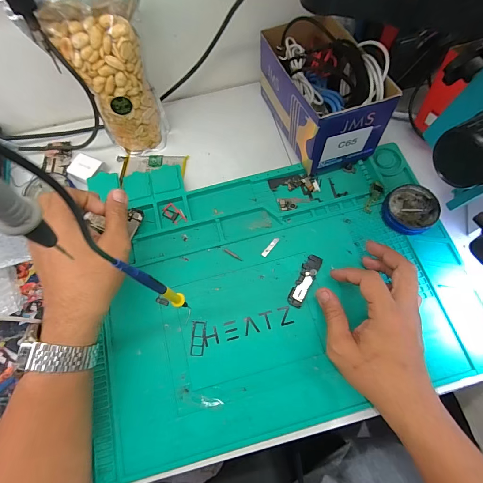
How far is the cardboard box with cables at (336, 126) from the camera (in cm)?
39.0
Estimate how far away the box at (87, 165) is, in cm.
41.1
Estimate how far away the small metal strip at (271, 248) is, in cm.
37.0
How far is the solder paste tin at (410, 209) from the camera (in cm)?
36.9
